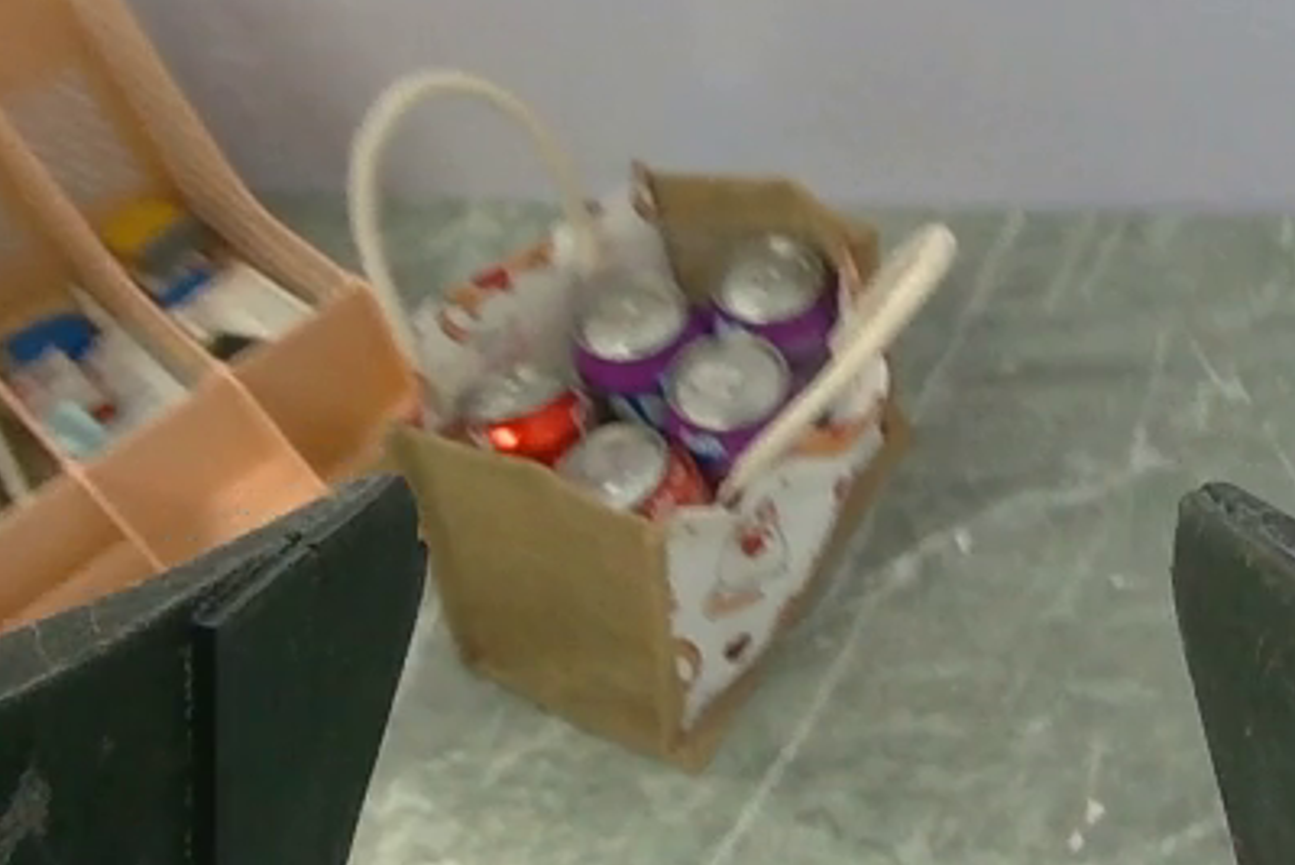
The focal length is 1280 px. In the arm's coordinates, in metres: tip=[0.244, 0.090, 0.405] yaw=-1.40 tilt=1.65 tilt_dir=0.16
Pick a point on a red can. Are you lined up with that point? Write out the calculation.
Red can: pixel (519, 409)
Spot straight below the gripper: below the image
Error right in the image ≈ -0.170 m
Error up in the image ≈ 0.273 m
Image right, in the arm's axes = (cos(yaw), sin(yaw)) = (cos(-1.40), sin(-1.40)) = (0.170, -0.985)
Image up, in the arm's axes = (-sin(yaw), cos(yaw)) = (0.985, 0.170)
Move = error right * image right + error up * image up = -0.170 * (0.170, -0.985) + 0.273 * (0.985, 0.170) = (0.240, 0.214) m
Target = tip + move = (0.244, 0.090) + (0.240, 0.214) = (0.484, 0.304) m
Distance to move = sqrt(0.240^2 + 0.214^2) = 0.322 m
Lined up (within 0.02 m)? 0.322 >= 0.02, so no
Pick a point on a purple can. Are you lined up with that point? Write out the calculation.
Purple can: pixel (778, 293)
Spot straight below the gripper: below the image
Error right in the image ≈ -0.060 m
Error up in the image ≈ 0.340 m
Image right, in the arm's axes = (cos(yaw), sin(yaw)) = (cos(-1.40), sin(-1.40)) = (0.170, -0.985)
Image up, in the arm's axes = (-sin(yaw), cos(yaw)) = (0.985, 0.170)
Move = error right * image right + error up * image up = -0.060 * (0.170, -0.985) + 0.340 * (0.985, 0.170) = (0.325, 0.117) m
Target = tip + move = (0.244, 0.090) + (0.325, 0.117) = (0.569, 0.207) m
Distance to move = sqrt(0.325^2 + 0.117^2) = 0.345 m
Lined up (within 0.02 m)? 0.345 >= 0.02, so no
